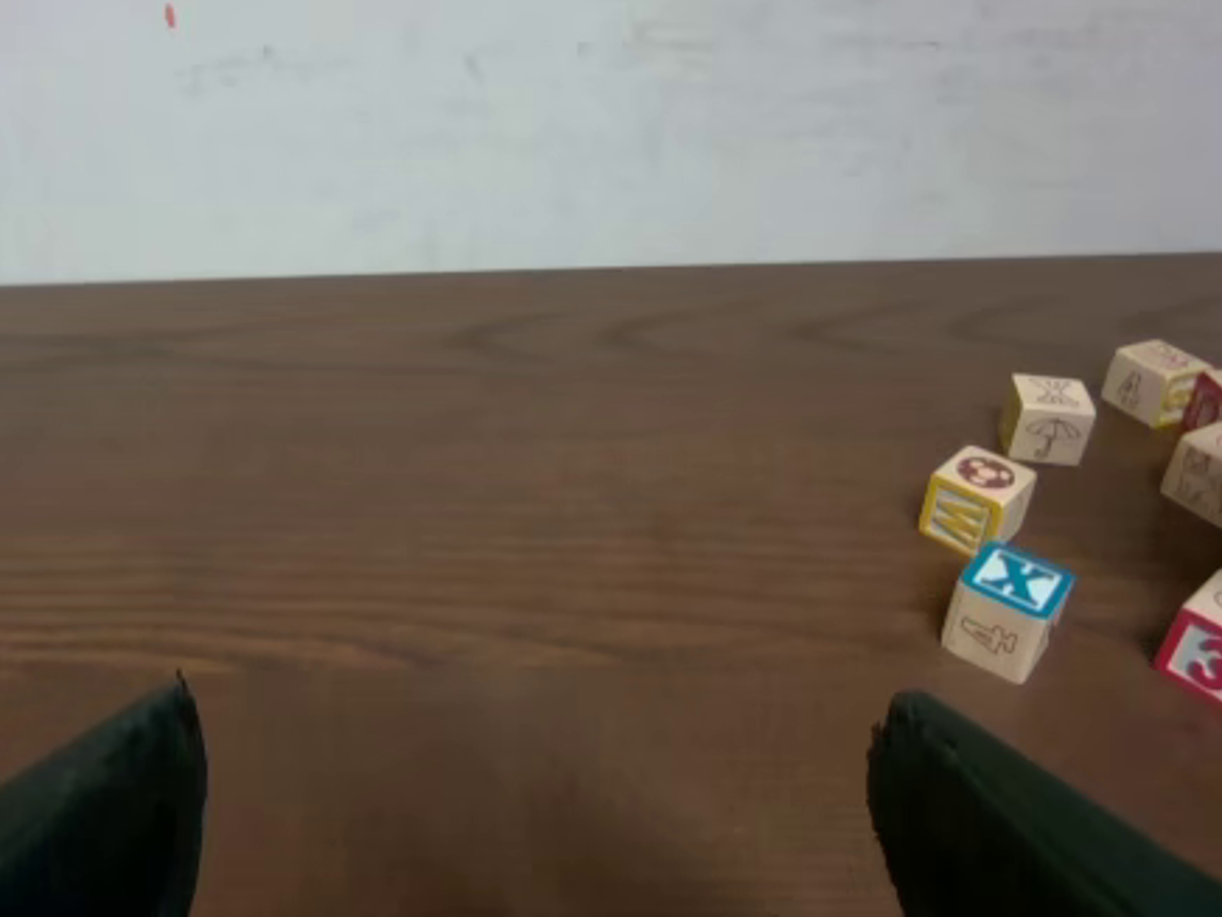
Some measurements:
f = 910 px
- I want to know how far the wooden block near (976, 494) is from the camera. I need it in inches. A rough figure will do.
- 14in
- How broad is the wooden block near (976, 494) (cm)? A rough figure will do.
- 4cm
